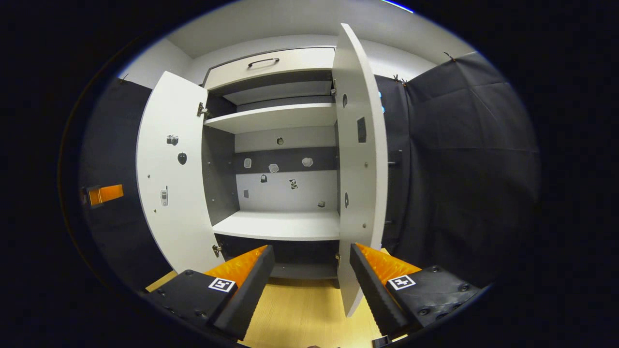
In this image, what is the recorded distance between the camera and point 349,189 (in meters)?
0.327

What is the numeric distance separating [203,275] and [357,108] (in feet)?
0.974

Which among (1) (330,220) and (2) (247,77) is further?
(1) (330,220)

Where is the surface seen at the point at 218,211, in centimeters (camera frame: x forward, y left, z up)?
(58.4, 40.4, -16.9)

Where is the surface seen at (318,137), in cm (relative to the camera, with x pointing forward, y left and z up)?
(73.6, -3.9, 22.1)

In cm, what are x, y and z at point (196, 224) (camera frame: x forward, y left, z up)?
(42.7, 41.5, -19.5)

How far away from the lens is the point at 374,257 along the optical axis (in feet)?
0.366

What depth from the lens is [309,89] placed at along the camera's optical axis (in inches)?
23.94

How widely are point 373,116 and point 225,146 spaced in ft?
2.279

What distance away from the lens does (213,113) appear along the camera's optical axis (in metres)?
0.523

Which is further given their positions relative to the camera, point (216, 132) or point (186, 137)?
point (216, 132)

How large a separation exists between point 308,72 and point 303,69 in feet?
0.089

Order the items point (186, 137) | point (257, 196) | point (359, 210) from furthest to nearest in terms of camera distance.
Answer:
point (257, 196), point (186, 137), point (359, 210)

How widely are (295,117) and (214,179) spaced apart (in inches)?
17.60

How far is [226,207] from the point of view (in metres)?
0.647

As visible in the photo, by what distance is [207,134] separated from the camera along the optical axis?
512 millimetres

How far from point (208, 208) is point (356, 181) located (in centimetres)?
56.7

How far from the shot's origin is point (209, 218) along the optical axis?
1.646 feet

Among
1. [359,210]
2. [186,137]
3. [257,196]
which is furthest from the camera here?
[257,196]

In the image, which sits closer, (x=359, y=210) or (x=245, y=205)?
(x=359, y=210)

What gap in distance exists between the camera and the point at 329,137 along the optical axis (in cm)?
73.6

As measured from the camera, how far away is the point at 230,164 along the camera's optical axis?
0.712 metres

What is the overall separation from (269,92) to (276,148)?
1.041 ft
